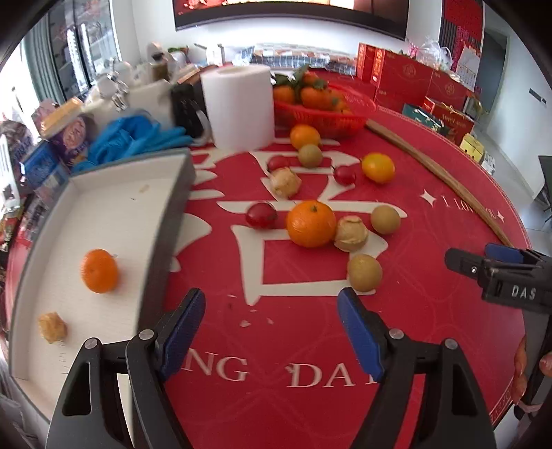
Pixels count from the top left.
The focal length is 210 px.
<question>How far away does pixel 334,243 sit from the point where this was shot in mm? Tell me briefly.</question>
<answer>Looks like 156 millimetres.</answer>
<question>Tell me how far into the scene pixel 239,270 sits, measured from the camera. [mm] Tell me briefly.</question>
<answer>156 millimetres, roughly.</answer>
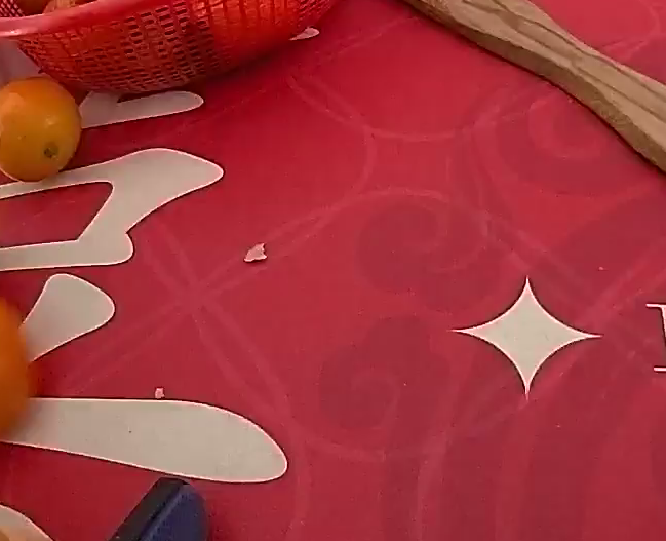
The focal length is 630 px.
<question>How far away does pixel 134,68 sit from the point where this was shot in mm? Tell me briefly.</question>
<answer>Looks like 194 millimetres.</answer>
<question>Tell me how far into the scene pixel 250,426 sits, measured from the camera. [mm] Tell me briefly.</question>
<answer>125 millimetres, roughly.</answer>
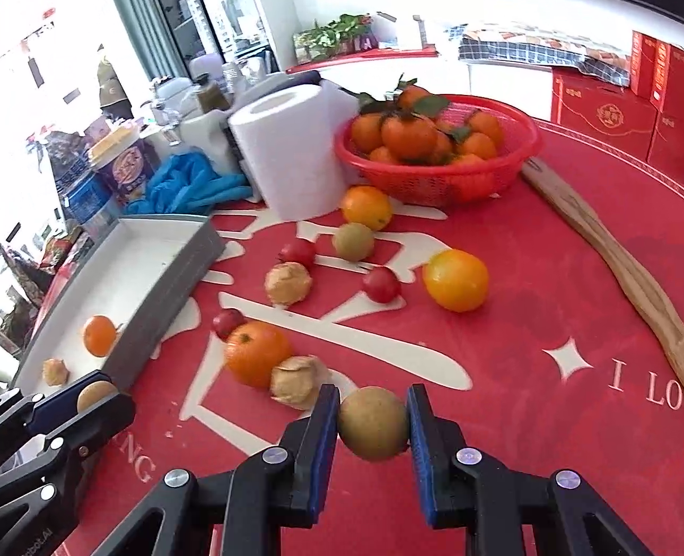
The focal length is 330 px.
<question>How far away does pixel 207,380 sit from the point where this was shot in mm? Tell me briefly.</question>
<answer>Looks like 187 millimetres.</answer>
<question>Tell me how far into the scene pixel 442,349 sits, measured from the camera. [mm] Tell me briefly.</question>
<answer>161 millimetres, roughly.</answer>
